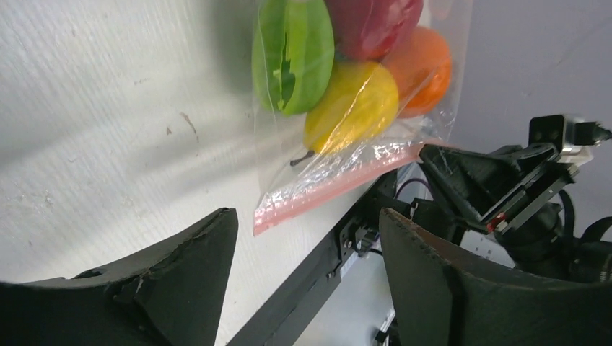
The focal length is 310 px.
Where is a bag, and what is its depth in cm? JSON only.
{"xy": [358, 59], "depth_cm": 22.7}
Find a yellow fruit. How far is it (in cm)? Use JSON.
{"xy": [353, 113], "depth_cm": 23.1}
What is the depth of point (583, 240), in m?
0.29
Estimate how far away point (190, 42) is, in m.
0.21
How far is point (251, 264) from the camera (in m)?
0.33
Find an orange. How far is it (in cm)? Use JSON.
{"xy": [417, 61], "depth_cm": 25.5}
